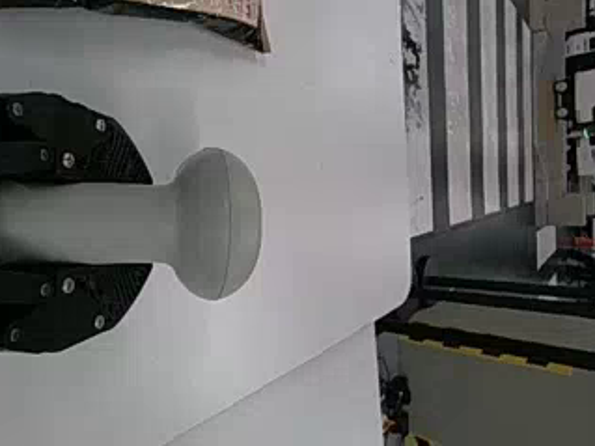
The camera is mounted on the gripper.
Q1. Checking: how far is point (513, 422) from my camera right now? (in m)
A1. 1.99 m.

Q2. Estimate how far from the lens point (498, 109) is. (in m)
A2. 4.10 m.

Q3. Of point (508, 256) and point (437, 116), which is a longer way from the camera?
A3. Point (508, 256).

